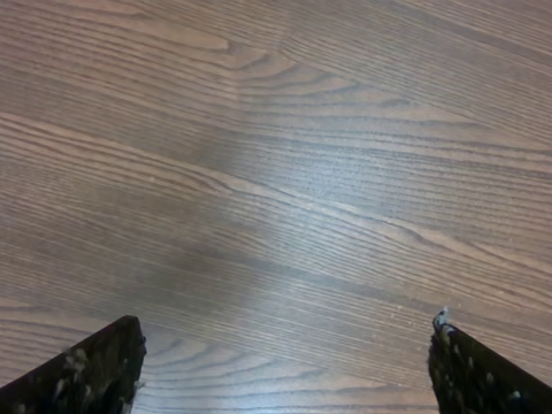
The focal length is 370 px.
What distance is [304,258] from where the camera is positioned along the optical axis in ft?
1.20

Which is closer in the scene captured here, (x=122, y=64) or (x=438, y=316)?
(x=122, y=64)

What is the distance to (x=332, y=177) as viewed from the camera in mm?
366

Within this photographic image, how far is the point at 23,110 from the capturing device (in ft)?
1.13

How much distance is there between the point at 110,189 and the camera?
0.35 metres

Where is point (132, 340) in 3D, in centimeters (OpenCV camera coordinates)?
(-3.4, 3.2, 9.1)

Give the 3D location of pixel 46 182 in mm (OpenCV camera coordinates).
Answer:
(-207, -22, 345)

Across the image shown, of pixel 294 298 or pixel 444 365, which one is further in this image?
pixel 294 298

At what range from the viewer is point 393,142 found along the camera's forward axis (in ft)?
1.22

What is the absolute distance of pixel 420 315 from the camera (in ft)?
1.23

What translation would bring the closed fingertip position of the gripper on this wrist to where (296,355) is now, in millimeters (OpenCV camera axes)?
(17, 112, 270)

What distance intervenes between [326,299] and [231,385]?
123mm

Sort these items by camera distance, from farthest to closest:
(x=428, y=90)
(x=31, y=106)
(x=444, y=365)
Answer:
(x=428, y=90) > (x=31, y=106) > (x=444, y=365)

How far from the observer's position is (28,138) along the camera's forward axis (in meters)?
0.34

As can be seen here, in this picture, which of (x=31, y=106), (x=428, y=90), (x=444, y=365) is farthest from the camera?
(x=428, y=90)

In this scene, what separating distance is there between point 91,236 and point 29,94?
0.14 meters

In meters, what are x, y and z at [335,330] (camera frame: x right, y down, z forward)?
(0.059, 0.123, 0.368)

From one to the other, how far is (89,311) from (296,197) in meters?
0.22

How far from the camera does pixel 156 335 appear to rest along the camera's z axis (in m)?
0.35

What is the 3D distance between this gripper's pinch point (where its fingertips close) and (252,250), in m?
0.27

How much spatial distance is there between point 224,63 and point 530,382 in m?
0.35

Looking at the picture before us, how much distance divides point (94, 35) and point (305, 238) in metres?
0.27

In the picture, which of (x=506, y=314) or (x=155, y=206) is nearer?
(x=155, y=206)

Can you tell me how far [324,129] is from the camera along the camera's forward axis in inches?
14.36

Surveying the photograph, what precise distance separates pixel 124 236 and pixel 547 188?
43.4 cm

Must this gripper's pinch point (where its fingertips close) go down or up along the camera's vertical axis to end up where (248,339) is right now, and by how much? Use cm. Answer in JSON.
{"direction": "down", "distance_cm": 9.4}

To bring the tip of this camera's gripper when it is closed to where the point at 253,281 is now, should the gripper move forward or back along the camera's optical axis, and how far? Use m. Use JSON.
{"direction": "forward", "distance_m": 0.266}
